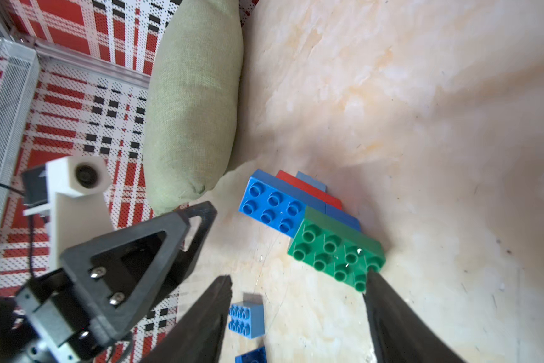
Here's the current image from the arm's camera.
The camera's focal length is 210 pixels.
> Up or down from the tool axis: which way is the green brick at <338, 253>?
down
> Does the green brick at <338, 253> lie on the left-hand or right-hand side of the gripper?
right
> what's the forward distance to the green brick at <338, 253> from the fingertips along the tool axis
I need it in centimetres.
5 cm
